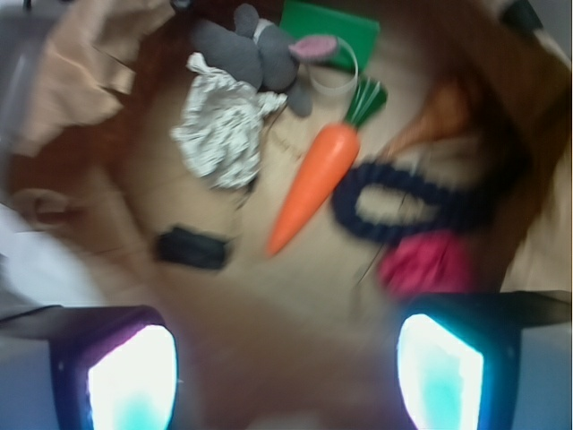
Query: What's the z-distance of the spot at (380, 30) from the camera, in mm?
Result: Roughly 182 mm
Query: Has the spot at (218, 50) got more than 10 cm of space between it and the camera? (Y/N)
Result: Y
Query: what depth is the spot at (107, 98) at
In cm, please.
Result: Roughly 12.4 cm
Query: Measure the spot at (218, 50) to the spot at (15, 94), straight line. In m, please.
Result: Roughly 0.215 m
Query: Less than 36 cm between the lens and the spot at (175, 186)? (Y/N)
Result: Y
